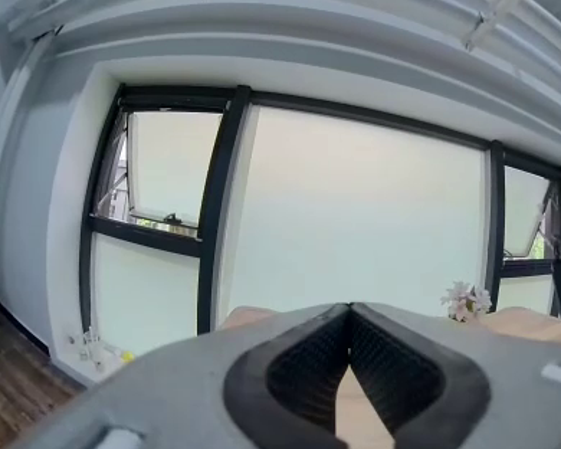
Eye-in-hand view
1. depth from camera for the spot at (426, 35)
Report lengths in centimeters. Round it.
Estimated at 62 centimeters.
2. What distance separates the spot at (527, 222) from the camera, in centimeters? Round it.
103 centimeters or so.
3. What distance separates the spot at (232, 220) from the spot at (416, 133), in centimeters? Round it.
120 centimeters
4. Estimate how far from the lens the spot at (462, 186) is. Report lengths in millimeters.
1027 millimeters.
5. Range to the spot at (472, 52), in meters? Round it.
Estimated at 0.58 meters.
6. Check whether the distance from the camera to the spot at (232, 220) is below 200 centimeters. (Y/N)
Y
